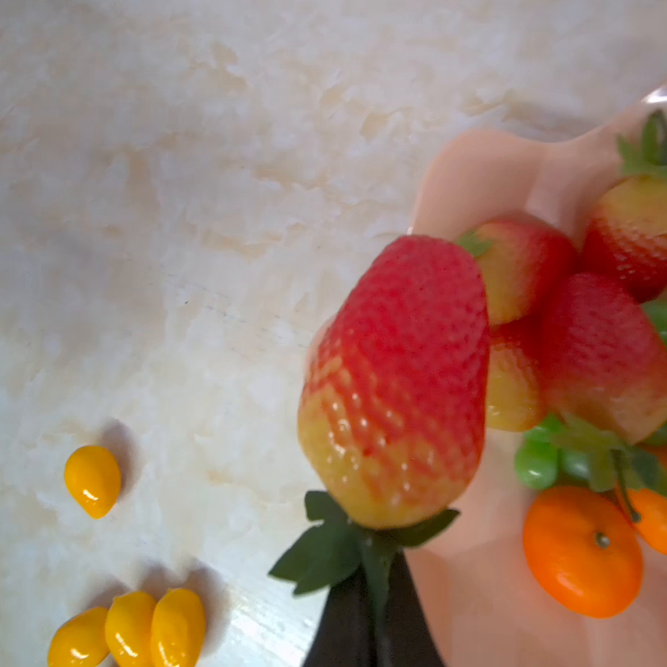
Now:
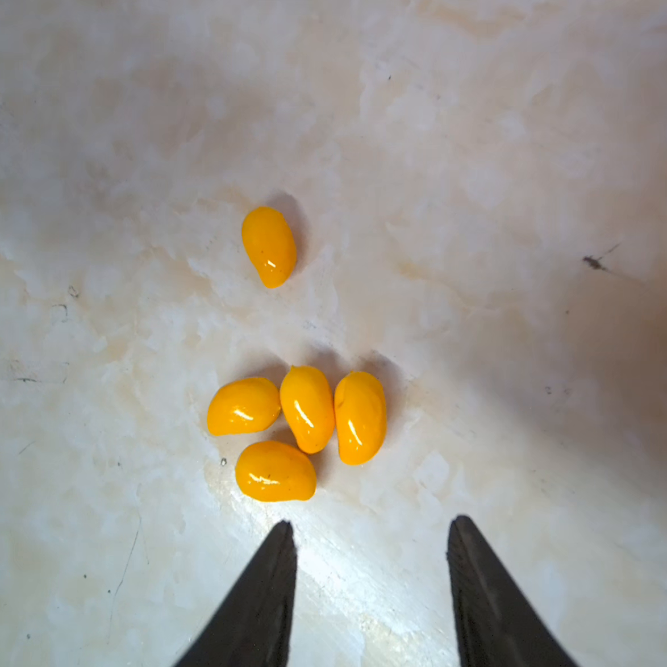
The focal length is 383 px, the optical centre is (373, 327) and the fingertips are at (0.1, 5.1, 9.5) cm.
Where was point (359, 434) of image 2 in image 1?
[170, 660]
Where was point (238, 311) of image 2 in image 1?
[81, 538]
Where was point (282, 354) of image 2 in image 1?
[119, 575]
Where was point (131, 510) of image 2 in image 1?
out of view
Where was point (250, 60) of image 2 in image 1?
[77, 300]
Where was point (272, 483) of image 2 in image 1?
out of view
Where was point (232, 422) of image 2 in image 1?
[71, 662]
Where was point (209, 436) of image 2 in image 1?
out of view
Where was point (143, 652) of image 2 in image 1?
out of view
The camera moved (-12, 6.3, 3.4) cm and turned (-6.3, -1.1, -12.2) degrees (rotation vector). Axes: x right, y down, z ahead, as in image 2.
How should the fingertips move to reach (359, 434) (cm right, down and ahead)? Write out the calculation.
Match in image 1: (170, 660)
Lens distortion: small
Corrected for the turn = (170, 660) rotated by (6.3, 1.1, 12.2) degrees = (139, 546)
Disparity in x = 139 - 359 = -220 px
Pixels from centre = 139 - 373 = -234 px
Depth = (focal length * move right - pixels from centre * move ahead) / disparity = (383 * (-12) - (-234) * 3.4) / (-220) = (-4596 - (-795.6)) / (-220) = -3800.4 / (-220) = 17.3 cm
Right of the camera ~ -0.6 cm
Down from the camera ~ 4.5 cm
Offset = (right, down, depth) - fingertips = (-0.6, 4.5, 17.3) - (0.1, 5.1, 9.5) = (-0.7, -0.6, 7.8) cm
Between the fingers? no
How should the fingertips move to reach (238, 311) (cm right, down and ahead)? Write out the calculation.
Match in image 1: (81, 538)
Lens distortion: small
Corrected for the turn = (81, 538) rotated by (6.3, 1.1, 12.2) degrees = (73, 423)
Disparity in x = 73 - 238 = -165 px
Pixels from centre = 73 - 373 = -300 px
Depth = (focal length * move right - pixels from centre * move ahead) / disparity = (383 * (-12) - (-300) * 3.4) / (-165) = (-4596 - (-1020)) / (-165) = -3576 / (-165) = 21.7 cm
Right of the camera = (x - centre x) * depth / focal length = (238 - 373) * 21.7 / 383 = -7.6 cm
Down from the camera = (y - centre y) * depth / focal length = (311 - 327) * 21.7 / 383 = -0.9 cm
Offset = (right, down, depth) - fingertips = (-7.6, -0.9, 21.7) - (0.1, 5.1, 9.5) = (-7.7, -6.0, 12.2) cm
Between the fingers? no
